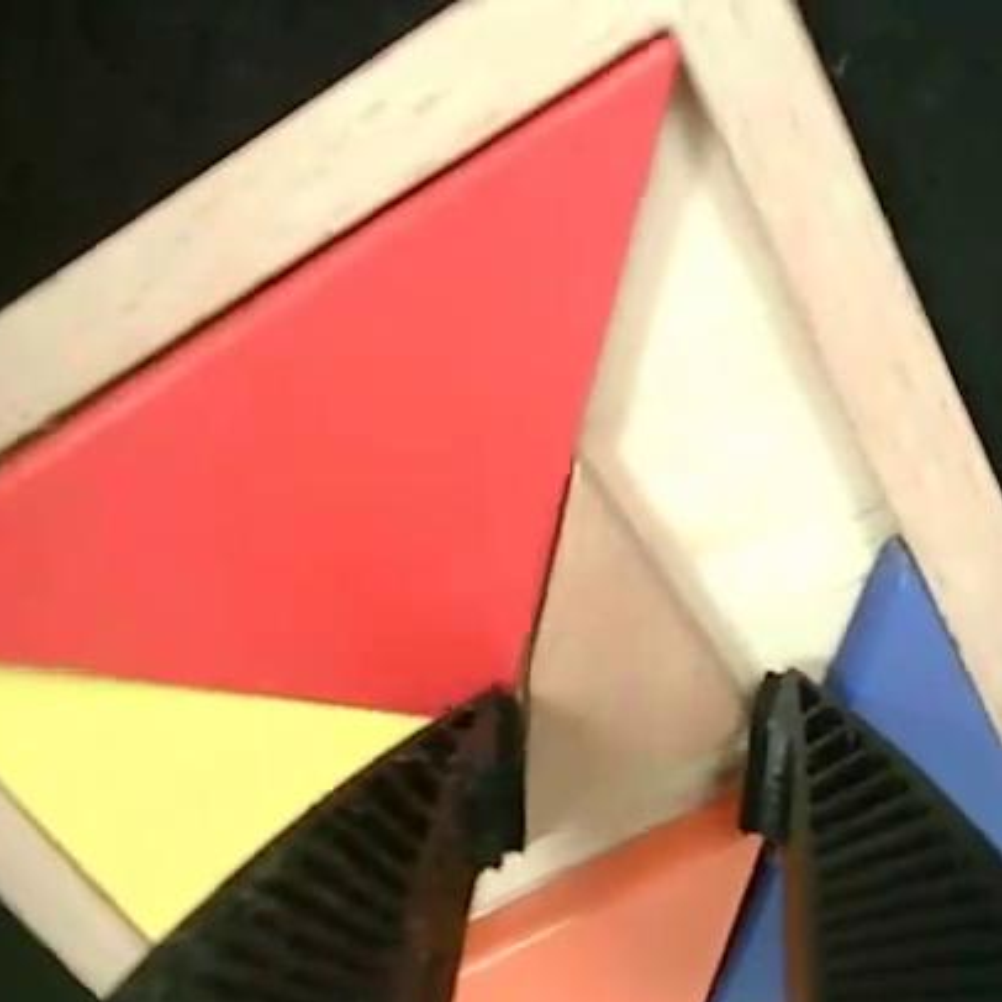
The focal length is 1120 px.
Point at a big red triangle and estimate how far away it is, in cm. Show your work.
Location: (304, 512)
Edges: (230, 312), (476, 691)
Span in pixels = √((476 - 230)² + (691 - 312)²) = 452 px
True span ≈ 4.8 cm
Distance = focal length · true span / span in pixels = 1120 · 4.8 / 452 = 11.9 cm
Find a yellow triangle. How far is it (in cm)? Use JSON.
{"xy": [156, 783], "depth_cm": 13.1}
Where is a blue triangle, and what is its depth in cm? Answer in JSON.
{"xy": [897, 672], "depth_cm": 12.4}
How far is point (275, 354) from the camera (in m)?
0.108
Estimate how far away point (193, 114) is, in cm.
10.3
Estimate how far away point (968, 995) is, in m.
0.086
